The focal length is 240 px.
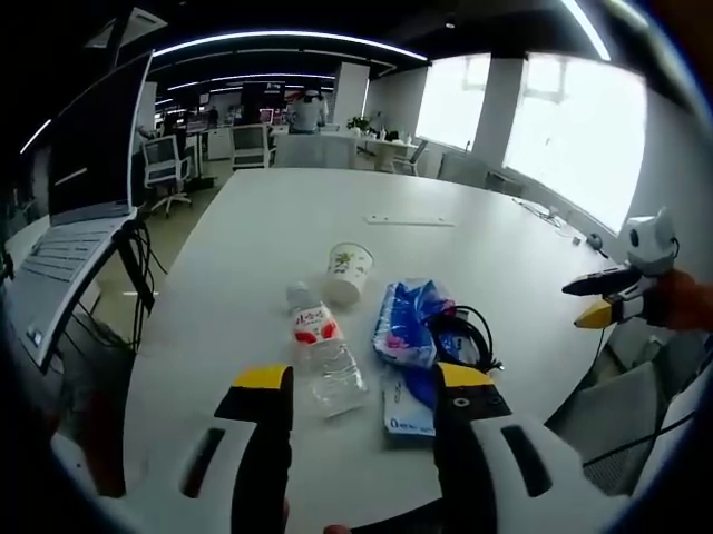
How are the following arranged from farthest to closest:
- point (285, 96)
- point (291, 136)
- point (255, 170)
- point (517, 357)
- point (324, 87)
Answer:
1. point (324, 87)
2. point (285, 96)
3. point (291, 136)
4. point (255, 170)
5. point (517, 357)

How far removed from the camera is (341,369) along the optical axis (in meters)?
0.246

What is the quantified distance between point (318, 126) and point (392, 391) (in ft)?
9.605

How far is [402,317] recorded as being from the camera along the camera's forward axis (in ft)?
1.008

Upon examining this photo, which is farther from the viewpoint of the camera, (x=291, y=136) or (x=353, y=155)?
(x=353, y=155)

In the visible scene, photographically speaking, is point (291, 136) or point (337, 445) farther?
point (291, 136)

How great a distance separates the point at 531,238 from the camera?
79.0cm

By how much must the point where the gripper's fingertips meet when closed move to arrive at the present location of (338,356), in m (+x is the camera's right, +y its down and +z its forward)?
(-0.024, 0.045, 0.108)

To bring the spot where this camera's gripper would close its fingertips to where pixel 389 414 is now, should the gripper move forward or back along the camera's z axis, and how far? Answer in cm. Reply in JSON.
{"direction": "forward", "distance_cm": 8.3}

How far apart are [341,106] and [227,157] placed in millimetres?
2913

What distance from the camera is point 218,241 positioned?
433 millimetres

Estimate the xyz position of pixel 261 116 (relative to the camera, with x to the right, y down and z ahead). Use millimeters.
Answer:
(-1339, -1955, 2408)

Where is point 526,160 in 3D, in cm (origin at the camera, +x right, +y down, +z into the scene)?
(198.7, -128.1, 215.1)

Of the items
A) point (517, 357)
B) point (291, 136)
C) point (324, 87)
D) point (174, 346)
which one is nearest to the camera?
point (174, 346)

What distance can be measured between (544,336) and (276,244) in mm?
571

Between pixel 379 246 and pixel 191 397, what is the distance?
44.8 centimetres

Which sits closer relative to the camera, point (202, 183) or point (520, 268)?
point (520, 268)

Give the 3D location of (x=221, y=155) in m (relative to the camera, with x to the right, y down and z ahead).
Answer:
(-3.124, -2.423, 4.048)

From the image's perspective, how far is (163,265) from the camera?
1389 millimetres

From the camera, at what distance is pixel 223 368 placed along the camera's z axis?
22.3 centimetres

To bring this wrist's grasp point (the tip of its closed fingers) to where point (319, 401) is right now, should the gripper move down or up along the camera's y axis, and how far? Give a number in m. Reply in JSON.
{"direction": "down", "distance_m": 0.096}

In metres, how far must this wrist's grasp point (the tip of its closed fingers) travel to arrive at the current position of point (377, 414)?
0.145

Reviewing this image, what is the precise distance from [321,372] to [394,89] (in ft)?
20.469

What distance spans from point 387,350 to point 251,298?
0.705ft

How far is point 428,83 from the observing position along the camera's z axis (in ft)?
11.477

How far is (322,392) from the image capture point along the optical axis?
0.757 ft

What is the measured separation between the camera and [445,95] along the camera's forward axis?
3.203 meters
